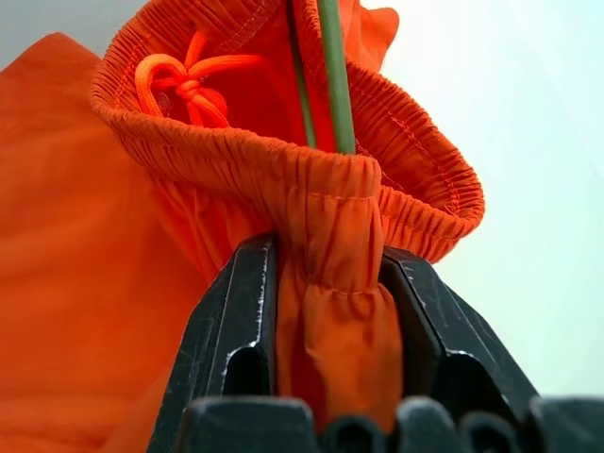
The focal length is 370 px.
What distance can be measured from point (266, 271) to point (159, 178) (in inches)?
2.17

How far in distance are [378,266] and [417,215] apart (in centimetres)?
3.3

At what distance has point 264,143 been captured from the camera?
0.236ft

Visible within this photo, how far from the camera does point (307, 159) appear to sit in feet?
0.223

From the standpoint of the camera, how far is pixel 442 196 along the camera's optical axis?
122 mm

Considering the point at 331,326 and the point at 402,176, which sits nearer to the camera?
the point at 331,326

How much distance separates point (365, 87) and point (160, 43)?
72 mm

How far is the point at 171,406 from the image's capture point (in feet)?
0.177

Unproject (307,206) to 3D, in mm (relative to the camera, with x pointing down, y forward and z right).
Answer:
(-4, 72, 2)

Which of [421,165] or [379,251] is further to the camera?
[421,165]

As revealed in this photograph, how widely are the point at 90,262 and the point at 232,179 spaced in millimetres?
120

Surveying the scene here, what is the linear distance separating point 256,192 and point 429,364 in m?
0.048

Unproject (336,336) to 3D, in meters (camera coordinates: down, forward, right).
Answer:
(0.021, 0.070, 0.007)

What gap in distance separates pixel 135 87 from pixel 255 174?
0.070 meters

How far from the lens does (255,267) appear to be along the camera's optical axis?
0.241ft

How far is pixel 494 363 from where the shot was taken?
58 mm

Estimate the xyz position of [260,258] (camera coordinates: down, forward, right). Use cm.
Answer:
(0.7, 7.7, -0.8)

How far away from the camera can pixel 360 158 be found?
6.7cm

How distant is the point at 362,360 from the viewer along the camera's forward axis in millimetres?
69

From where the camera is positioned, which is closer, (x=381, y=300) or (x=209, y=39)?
(x=381, y=300)

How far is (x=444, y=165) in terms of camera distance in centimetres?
12.2
